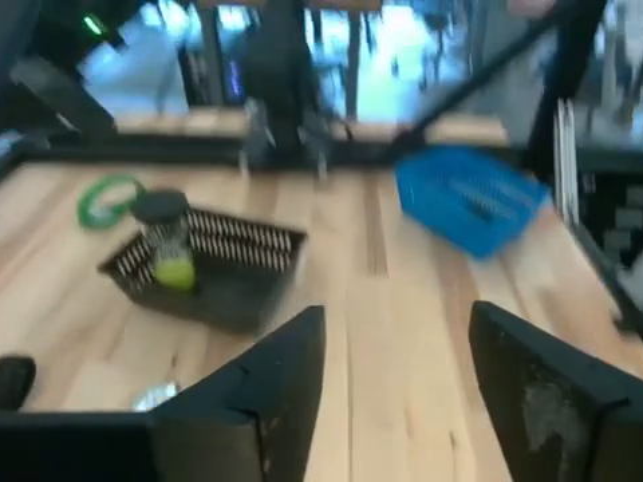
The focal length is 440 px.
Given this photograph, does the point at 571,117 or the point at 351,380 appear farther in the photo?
the point at 571,117

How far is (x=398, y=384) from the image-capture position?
35.2 centimetres

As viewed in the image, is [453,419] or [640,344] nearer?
[453,419]

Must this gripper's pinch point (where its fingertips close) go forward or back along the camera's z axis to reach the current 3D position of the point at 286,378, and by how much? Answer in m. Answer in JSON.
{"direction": "back", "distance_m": 0.039}

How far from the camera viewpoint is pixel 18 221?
0.534 metres

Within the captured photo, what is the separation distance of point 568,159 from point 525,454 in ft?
1.843

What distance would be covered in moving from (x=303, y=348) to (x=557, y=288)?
17.17 inches

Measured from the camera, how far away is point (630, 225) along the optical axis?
2.101ft

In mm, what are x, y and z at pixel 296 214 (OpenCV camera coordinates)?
(-29, -32, 540)

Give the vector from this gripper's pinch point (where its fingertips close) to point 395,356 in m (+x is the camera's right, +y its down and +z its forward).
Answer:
(0.045, 0.081, 0.266)

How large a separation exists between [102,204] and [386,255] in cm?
35.5

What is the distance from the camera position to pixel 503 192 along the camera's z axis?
1.711 feet

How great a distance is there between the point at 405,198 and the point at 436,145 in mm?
176

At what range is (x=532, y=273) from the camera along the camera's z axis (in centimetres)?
45.1

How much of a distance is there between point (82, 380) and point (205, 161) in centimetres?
34.9

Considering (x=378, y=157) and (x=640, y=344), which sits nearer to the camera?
(x=640, y=344)

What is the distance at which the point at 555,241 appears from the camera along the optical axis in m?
0.494

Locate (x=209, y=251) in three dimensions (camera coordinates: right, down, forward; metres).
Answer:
(-0.118, 0.011, 0.475)

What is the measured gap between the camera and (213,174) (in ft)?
2.021

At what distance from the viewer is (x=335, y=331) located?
397 millimetres

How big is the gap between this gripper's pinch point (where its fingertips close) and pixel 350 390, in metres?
0.262

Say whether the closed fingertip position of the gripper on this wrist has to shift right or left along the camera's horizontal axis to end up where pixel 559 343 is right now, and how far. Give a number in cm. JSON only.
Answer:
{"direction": "right", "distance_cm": 2.4}

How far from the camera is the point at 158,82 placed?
320.7 cm

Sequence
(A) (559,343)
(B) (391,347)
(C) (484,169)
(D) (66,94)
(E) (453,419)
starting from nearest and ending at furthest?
(A) (559,343) < (D) (66,94) < (E) (453,419) < (B) (391,347) < (C) (484,169)

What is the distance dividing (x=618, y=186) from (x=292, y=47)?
507 millimetres

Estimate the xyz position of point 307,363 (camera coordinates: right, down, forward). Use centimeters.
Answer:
(-0.2, 2.3, 8.2)

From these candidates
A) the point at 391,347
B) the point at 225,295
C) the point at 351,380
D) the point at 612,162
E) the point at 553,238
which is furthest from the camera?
the point at 612,162
